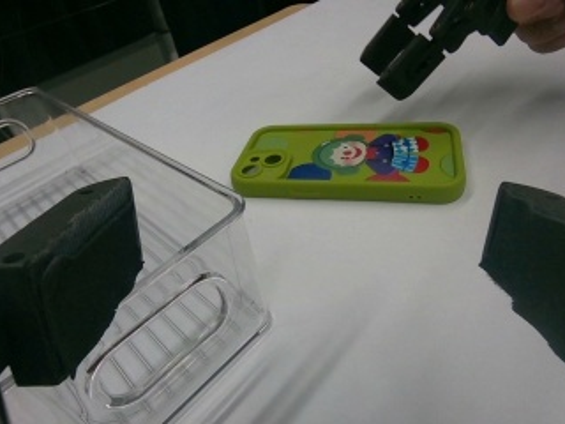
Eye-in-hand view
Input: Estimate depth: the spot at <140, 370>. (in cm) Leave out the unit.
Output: 17.7
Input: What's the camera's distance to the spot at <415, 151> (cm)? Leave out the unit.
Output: 25.8
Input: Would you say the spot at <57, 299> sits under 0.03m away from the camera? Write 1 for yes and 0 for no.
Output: 0
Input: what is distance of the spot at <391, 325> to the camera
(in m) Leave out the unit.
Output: 0.176
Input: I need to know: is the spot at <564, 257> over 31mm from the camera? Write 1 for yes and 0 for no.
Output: 1
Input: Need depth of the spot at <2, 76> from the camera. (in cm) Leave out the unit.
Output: 144.8
